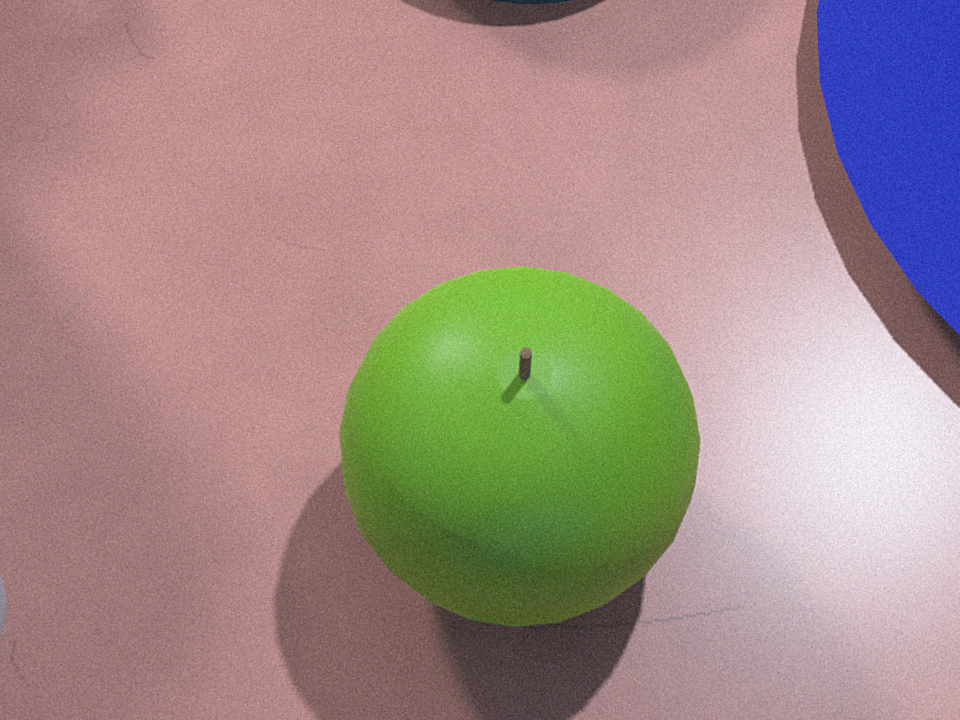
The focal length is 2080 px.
- measured depth of point (400,298) (cm): 51.9
- dist point (670,330) to point (446,571) (cm): 10.9
- less depth (point (517,468) vs point (930,355)): point (517,468)
- camera depth of point (514,543) (cm): 42.7
- point (670,330) to point (446,571) depth separation (cm): 8.0
- depth at point (624,390) (cm): 43.3
